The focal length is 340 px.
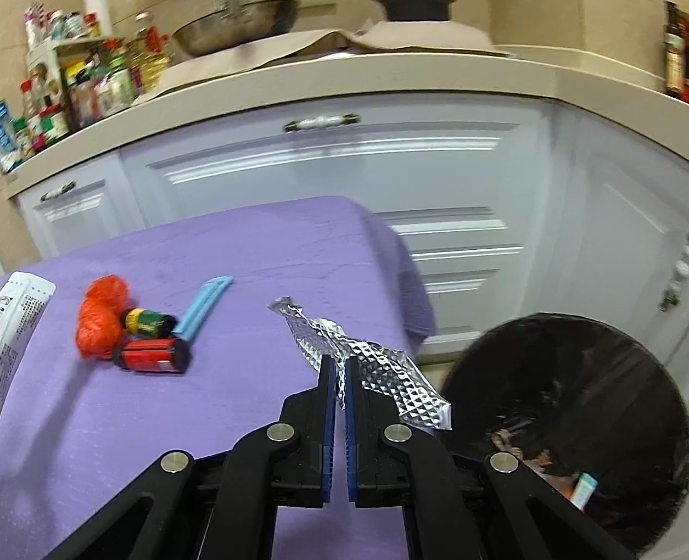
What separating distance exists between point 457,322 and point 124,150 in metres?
0.802

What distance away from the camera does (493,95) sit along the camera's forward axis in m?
0.451

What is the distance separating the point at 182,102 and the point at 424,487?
1.900 ft

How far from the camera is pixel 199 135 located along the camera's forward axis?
495 millimetres

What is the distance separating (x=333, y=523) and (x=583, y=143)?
0.586m

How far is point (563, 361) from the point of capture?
0.322 m

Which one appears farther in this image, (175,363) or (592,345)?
(592,345)

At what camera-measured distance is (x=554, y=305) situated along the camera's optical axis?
585 mm

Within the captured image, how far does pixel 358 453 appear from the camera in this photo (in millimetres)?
73

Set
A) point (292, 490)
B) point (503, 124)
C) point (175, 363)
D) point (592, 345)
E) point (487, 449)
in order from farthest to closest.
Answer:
point (503, 124) > point (487, 449) > point (592, 345) > point (175, 363) > point (292, 490)

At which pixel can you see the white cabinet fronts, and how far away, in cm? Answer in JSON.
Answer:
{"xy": [340, 160], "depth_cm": 53.6}

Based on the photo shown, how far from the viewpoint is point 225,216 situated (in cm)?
40.7

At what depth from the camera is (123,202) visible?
56.1 cm

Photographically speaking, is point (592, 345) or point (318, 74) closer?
point (592, 345)

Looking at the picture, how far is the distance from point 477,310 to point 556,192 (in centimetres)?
33.0

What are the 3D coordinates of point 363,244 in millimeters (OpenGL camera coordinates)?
(19, 34, -326)

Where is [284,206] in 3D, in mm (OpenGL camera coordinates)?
(-75, 92, -410)

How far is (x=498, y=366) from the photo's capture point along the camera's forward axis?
325mm
